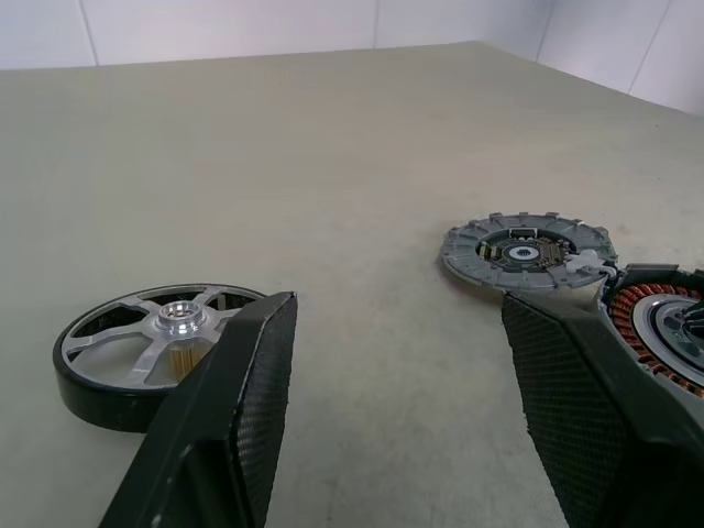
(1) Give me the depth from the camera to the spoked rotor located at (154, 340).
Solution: 157 millimetres.
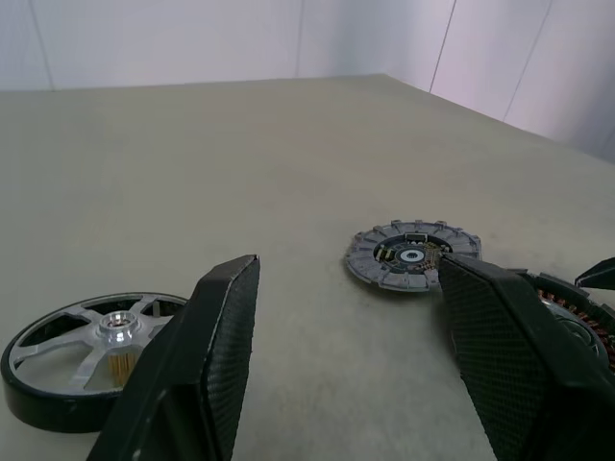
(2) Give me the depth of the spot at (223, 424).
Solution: 67 millimetres.
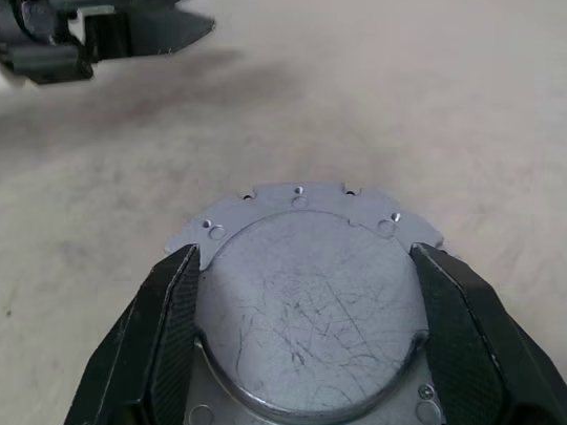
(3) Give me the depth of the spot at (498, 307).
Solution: 78 millimetres.
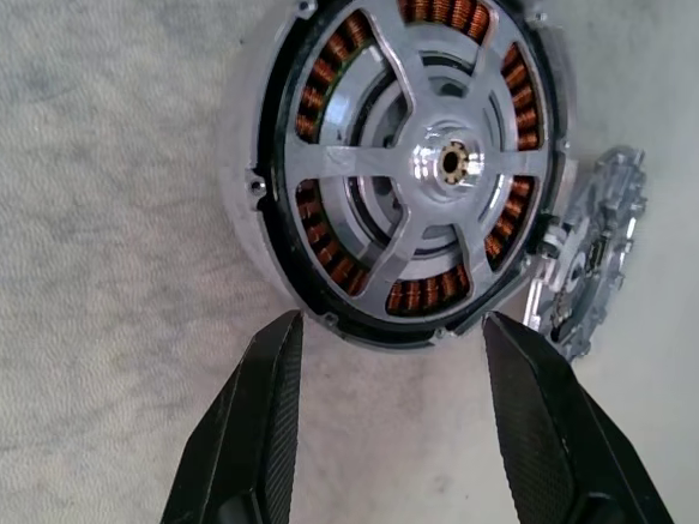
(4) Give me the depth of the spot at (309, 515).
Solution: 168 millimetres.
